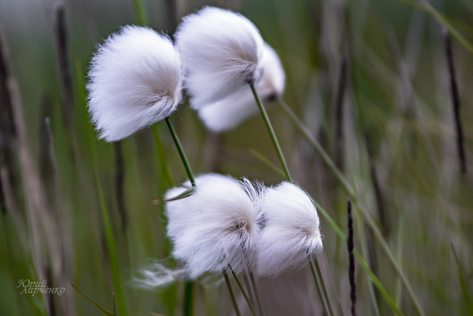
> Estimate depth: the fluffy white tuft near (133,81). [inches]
Close to 5.6 in.
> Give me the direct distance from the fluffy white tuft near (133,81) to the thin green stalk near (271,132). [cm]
Somewhere around 5.5 cm.
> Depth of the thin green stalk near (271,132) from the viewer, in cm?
15.3 cm, roughly.
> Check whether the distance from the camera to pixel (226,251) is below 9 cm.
no
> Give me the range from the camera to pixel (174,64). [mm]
144 mm from the camera.
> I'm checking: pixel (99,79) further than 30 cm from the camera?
no
